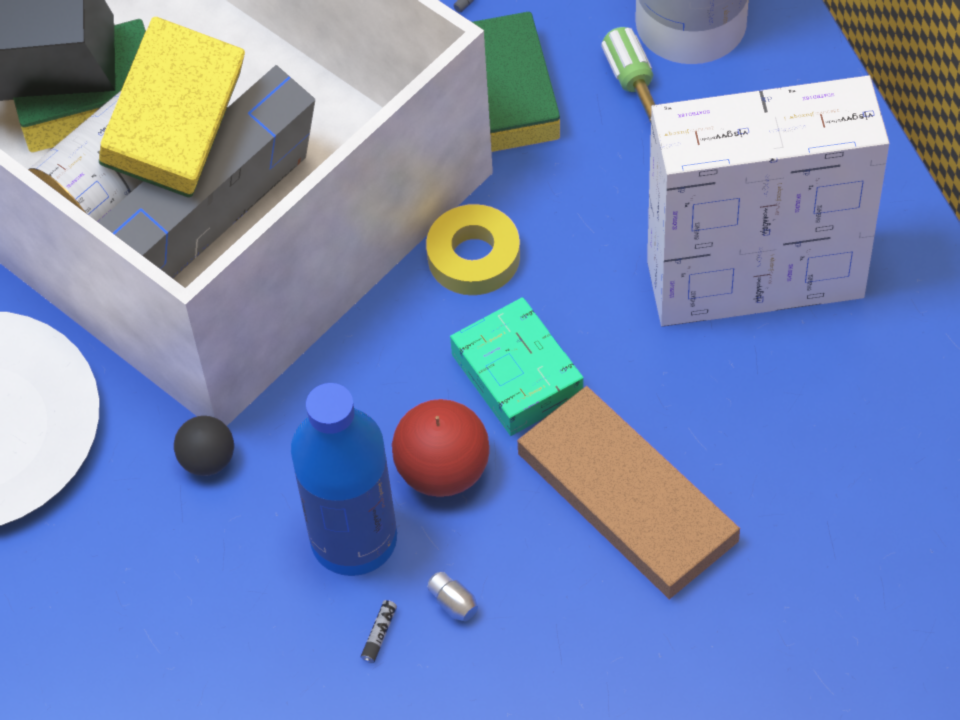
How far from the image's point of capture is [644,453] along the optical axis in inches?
68.46

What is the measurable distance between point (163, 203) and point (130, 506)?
0.22 meters

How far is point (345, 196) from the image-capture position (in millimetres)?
1733

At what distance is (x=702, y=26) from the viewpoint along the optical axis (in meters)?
1.91

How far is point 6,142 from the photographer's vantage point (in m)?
1.93

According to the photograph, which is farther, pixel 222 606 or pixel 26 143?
pixel 26 143

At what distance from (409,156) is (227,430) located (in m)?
0.23

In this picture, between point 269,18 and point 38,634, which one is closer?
point 38,634

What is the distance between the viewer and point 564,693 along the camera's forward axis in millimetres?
1668

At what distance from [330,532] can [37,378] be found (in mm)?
282

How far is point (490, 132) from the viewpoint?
1886mm

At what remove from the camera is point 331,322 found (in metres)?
1.83

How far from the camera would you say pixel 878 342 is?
1.80 m

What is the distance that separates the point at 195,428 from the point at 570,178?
36.1 cm

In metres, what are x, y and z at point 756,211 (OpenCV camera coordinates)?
(0.190, -0.102, 1.710)

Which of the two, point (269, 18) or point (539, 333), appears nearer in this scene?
point (539, 333)

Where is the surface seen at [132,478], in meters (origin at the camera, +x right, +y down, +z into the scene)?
(-0.248, 0.084, 1.770)
